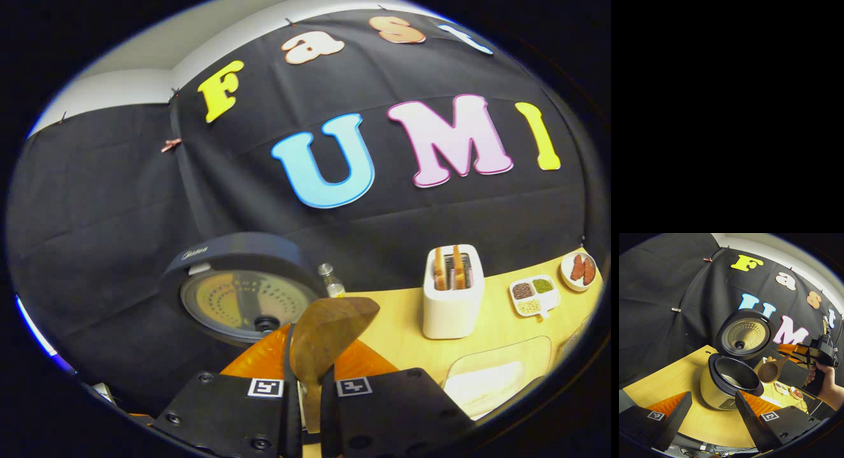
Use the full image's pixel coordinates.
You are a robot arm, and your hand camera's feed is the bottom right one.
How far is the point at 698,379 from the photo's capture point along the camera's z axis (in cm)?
42.3

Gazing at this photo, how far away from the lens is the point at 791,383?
933mm

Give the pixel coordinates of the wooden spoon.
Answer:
(771, 370)

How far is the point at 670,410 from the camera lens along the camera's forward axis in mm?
69

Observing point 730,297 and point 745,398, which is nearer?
point 745,398

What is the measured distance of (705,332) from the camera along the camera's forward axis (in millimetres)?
891

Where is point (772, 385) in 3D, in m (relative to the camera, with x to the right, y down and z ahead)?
(0.357, 0.364, 0.714)

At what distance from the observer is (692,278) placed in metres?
0.703

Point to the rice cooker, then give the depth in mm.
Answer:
[715, 389], 259 mm

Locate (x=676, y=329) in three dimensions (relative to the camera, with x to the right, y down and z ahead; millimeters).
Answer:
(-517, -179, 833)

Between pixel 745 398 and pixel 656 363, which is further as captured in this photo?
pixel 656 363

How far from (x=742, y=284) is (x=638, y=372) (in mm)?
1351

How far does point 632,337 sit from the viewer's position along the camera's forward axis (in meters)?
0.438

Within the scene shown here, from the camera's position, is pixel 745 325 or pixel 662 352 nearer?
pixel 745 325

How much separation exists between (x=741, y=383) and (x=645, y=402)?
41.3cm

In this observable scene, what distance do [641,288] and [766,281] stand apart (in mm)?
1047

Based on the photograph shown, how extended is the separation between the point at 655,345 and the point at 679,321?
1.123 ft

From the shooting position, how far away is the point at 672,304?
26.87 inches

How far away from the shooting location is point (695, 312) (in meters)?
0.838
